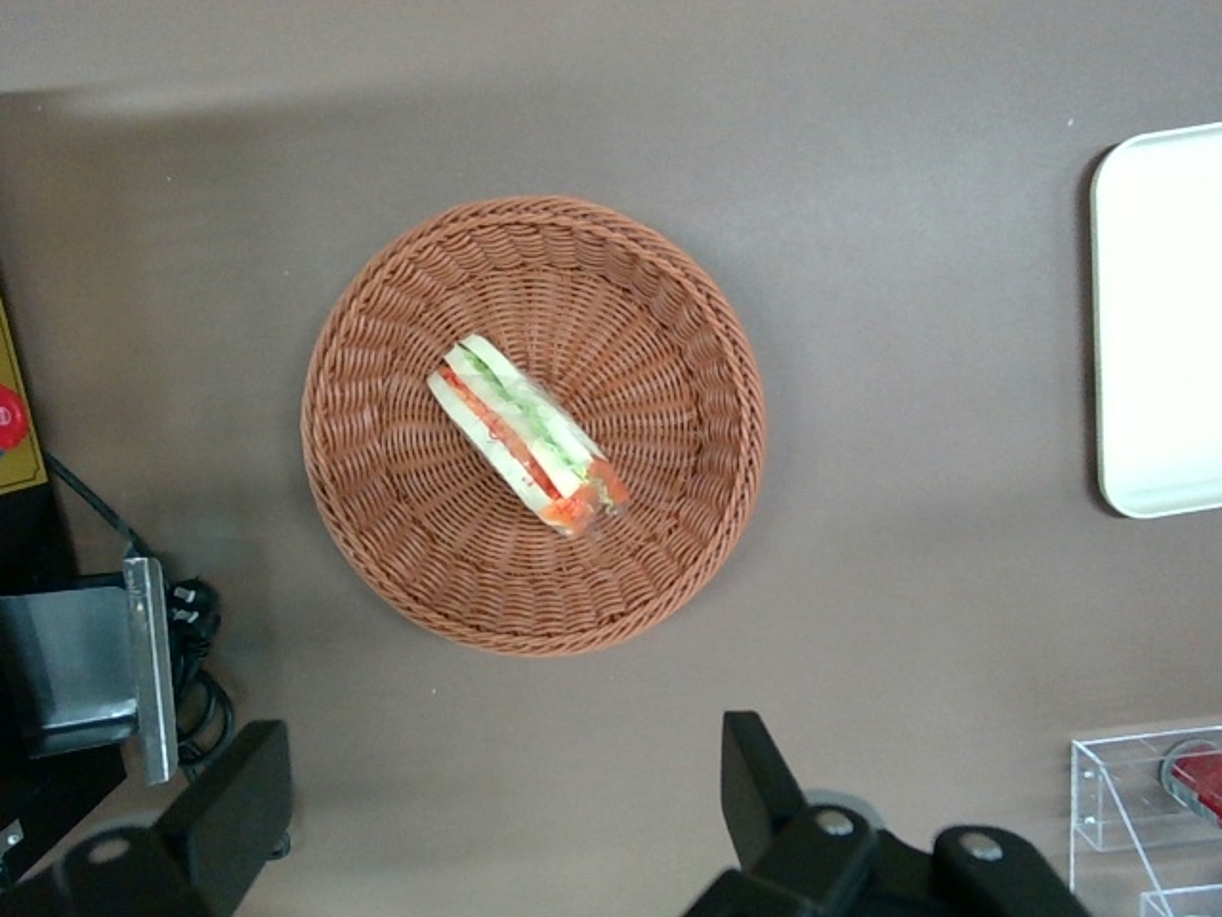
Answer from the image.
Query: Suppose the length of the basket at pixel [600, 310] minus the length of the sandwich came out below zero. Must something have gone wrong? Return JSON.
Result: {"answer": "yes"}
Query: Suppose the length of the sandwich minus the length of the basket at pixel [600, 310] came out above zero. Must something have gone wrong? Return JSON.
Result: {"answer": "yes"}
